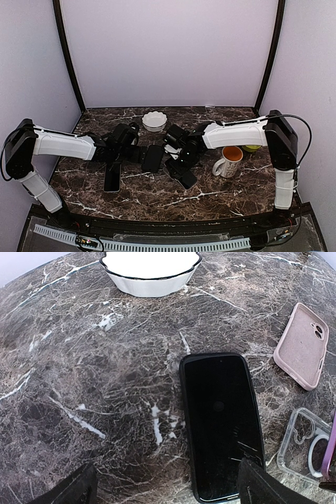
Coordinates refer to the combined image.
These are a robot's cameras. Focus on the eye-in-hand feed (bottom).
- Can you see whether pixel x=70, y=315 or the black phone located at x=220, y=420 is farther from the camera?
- pixel x=70, y=315
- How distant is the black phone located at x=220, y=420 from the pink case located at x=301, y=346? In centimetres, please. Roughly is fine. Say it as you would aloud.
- seventeen centimetres
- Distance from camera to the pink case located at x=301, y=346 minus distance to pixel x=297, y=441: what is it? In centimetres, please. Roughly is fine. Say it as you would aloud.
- four centimetres
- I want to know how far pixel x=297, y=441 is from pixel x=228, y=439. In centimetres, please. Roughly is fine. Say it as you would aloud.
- ten centimetres
